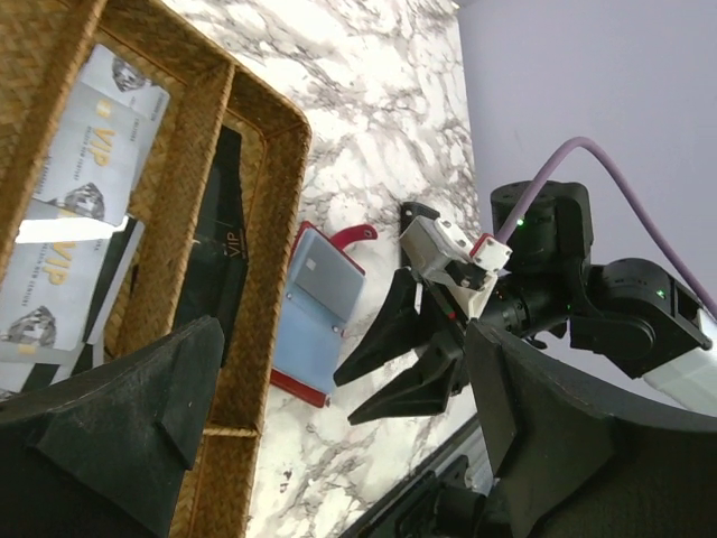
left or right from the gripper to the wicker basket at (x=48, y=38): left
the wicker basket approach depth from fingertips (m): 0.20
